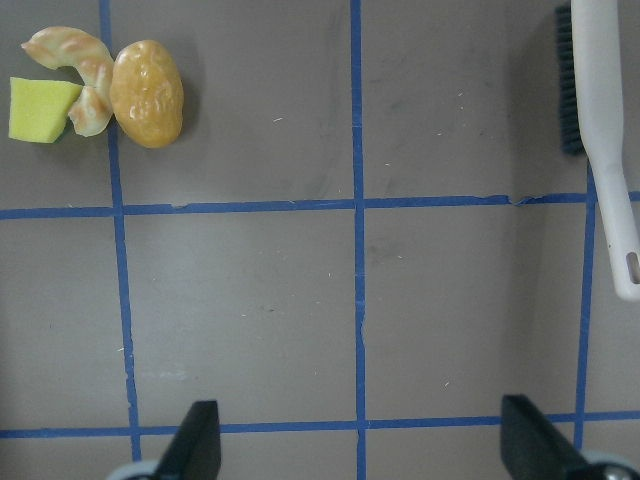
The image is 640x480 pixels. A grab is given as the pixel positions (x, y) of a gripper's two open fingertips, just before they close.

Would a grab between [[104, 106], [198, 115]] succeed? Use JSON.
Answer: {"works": true}

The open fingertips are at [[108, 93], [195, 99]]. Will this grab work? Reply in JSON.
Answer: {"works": true}

